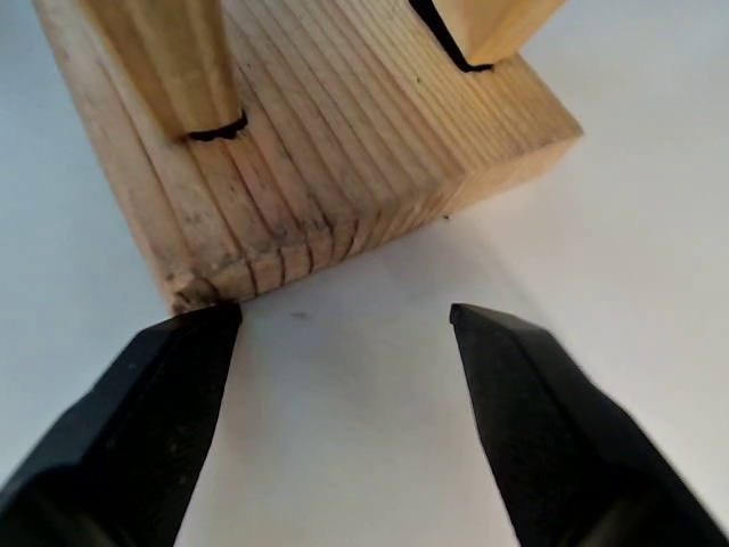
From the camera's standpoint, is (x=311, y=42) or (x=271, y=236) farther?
(x=311, y=42)

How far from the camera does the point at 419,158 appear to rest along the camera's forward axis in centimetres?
10.5

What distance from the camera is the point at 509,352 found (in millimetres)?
69

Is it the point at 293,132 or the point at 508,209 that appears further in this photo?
the point at 508,209

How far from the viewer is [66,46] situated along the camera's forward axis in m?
0.092

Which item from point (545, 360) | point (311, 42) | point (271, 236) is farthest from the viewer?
point (311, 42)

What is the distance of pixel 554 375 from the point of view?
61 millimetres

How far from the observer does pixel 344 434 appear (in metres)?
0.093

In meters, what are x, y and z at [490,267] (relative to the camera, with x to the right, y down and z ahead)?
(0.048, -0.009, 0.126)

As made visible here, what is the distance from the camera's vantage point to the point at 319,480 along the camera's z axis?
3.44 inches

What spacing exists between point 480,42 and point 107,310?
140mm

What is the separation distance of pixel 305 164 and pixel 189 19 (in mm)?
38

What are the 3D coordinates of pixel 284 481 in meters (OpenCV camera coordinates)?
(-0.018, 0.047, 0.086)

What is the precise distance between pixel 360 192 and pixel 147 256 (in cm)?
5.5

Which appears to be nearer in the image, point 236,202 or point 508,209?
point 236,202

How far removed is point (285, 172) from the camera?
0.301ft

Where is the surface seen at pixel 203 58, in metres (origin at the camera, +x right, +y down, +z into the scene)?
(-0.033, -0.050, 0.074)

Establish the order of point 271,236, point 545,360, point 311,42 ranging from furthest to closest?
point 311,42
point 271,236
point 545,360

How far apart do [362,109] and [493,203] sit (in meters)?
0.064

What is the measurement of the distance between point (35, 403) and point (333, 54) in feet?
0.422

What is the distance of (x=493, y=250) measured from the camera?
129 millimetres

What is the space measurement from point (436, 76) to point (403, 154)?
39 mm

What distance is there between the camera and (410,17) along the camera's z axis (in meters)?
0.127
